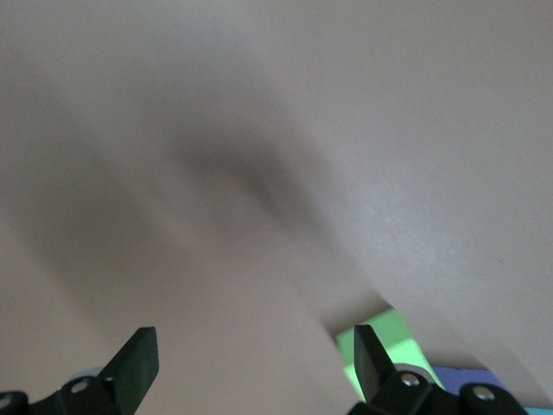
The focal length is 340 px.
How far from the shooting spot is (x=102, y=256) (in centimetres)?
33.4

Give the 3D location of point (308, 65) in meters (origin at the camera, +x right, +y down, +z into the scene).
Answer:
(0.026, -0.127, 0.294)

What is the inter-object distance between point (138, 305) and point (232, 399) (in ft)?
0.439

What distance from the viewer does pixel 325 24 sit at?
0.289m

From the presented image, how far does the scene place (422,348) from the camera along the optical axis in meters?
0.308

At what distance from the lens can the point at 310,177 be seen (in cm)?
30.4

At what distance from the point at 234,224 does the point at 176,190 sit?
0.064m

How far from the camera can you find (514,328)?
0.297 m

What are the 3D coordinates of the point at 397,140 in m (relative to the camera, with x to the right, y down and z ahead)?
(0.104, -0.060, 0.292)

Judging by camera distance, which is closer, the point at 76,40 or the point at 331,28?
the point at 331,28

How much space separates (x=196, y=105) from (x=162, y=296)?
18.8 cm

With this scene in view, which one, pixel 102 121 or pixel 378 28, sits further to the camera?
pixel 102 121

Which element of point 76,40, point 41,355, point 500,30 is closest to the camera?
point 500,30

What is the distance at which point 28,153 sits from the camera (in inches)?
13.06

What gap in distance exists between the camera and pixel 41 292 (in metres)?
0.345

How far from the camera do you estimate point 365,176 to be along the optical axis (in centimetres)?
29.9

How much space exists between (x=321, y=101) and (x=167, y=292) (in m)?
0.234
